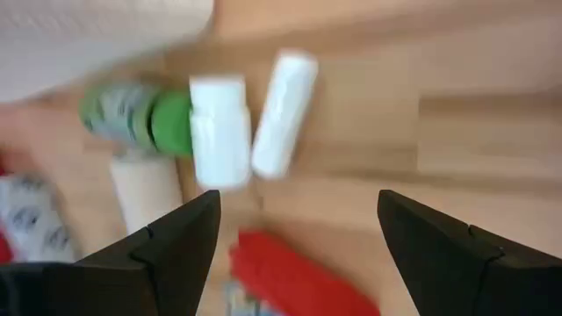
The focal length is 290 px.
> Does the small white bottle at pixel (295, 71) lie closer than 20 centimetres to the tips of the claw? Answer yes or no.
Yes.
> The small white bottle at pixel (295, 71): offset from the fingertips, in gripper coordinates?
0.2 centimetres left; 4.4 centimetres up; 7.8 centimetres forward.
